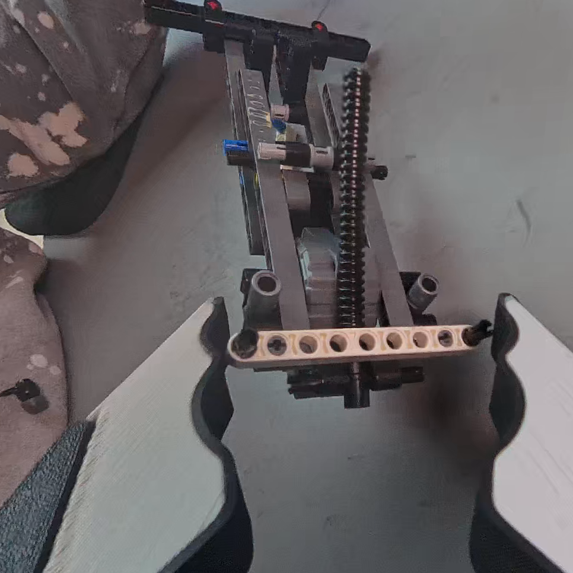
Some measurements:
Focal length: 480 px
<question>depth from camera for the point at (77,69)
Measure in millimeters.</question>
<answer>approximately 348mm</answer>
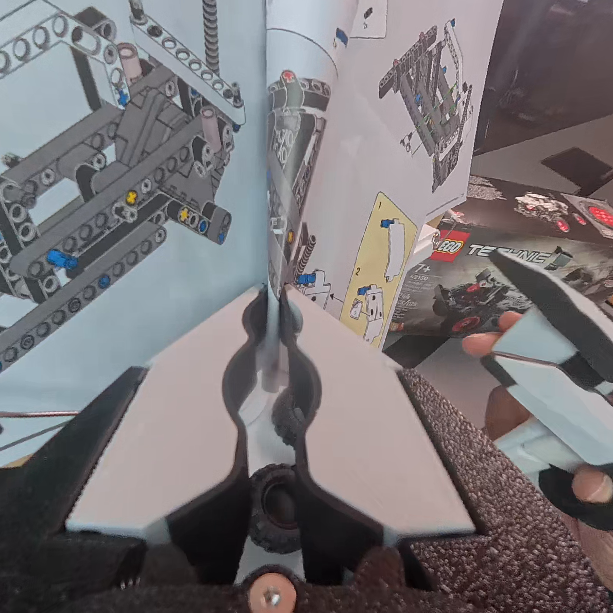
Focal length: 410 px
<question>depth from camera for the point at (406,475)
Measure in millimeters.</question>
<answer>approximately 72mm</answer>
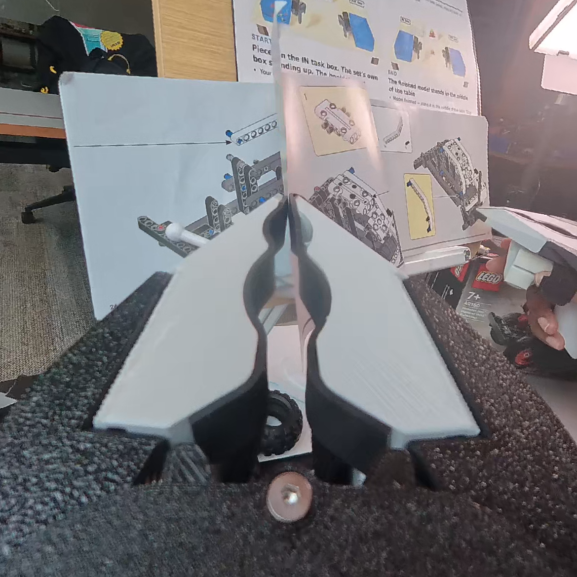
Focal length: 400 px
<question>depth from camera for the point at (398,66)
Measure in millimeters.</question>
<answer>approximately 313mm</answer>
